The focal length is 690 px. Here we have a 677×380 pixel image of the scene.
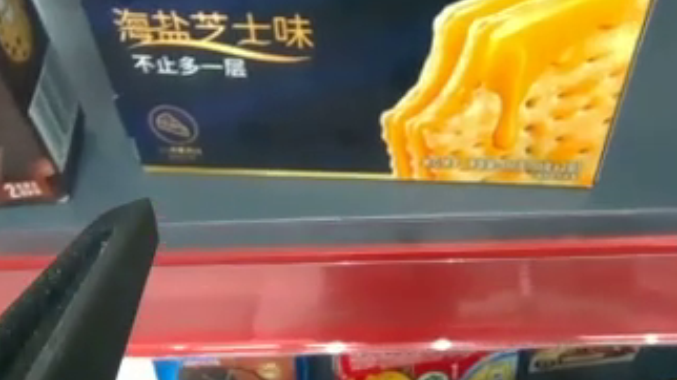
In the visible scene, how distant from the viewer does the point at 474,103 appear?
0.211 meters

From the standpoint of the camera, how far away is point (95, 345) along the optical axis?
0.102 metres

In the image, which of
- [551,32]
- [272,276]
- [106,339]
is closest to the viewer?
[106,339]

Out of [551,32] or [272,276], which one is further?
[272,276]

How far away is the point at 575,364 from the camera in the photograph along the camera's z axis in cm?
60.0

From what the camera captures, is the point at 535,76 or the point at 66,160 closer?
the point at 535,76

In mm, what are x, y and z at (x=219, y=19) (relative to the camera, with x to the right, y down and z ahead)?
(-33, -47, 201)

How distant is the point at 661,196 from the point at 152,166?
0.173m

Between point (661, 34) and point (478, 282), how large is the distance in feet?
0.471

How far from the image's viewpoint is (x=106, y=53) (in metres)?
0.215

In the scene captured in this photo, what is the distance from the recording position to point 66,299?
0.101m

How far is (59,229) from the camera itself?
231 millimetres

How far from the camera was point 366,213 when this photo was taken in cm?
22.6

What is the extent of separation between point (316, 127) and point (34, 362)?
14.5 cm

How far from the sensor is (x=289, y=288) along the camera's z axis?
8.92 inches

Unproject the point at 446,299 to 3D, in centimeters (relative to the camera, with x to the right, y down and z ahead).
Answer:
(3.6, 3.6, 22.5)

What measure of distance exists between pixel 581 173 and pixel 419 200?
0.054 metres

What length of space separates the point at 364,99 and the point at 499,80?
0.041 metres

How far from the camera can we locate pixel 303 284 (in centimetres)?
22.6

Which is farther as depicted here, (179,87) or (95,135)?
(95,135)

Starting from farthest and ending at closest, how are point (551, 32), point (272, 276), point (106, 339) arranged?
point (272, 276) → point (551, 32) → point (106, 339)

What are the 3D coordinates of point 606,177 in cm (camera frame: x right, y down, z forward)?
(9.1, -0.4, 23.1)

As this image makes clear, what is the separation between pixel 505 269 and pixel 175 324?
0.112 meters
